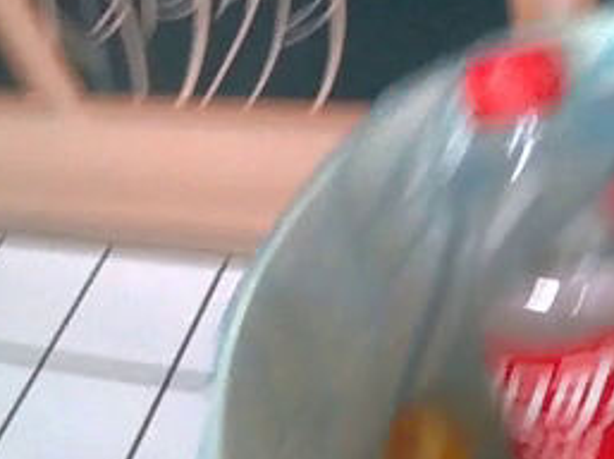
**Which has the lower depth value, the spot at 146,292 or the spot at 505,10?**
The spot at 505,10.

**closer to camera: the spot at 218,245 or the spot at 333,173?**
The spot at 333,173.

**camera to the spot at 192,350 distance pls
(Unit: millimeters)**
About 635 millimetres.

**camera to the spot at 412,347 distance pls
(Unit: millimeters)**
About 292 millimetres.

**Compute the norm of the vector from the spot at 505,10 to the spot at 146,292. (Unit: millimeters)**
About 330 millimetres.

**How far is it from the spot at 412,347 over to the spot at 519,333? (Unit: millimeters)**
About 36 millimetres.

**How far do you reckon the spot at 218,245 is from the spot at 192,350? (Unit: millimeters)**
About 92 millimetres.

